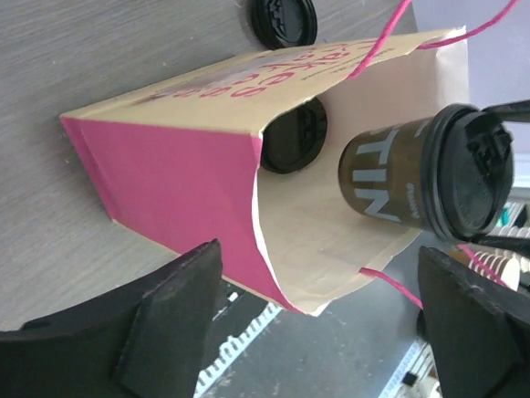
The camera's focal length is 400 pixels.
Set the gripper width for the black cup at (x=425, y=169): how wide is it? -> 2.9 in
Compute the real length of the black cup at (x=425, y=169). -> 4.4 in
